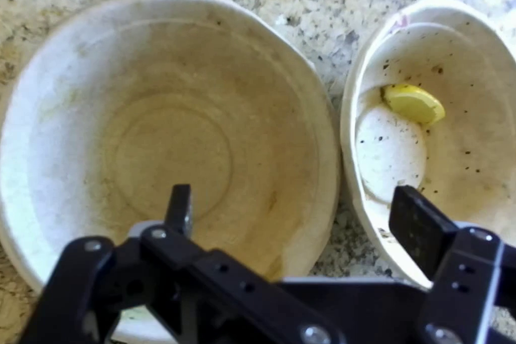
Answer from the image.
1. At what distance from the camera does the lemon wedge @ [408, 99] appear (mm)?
296 mm
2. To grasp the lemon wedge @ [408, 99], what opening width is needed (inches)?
1.0 in
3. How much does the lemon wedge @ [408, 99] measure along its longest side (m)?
0.055 m
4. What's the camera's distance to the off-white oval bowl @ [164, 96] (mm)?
265 mm
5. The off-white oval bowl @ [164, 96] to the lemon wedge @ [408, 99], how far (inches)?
7.6 in
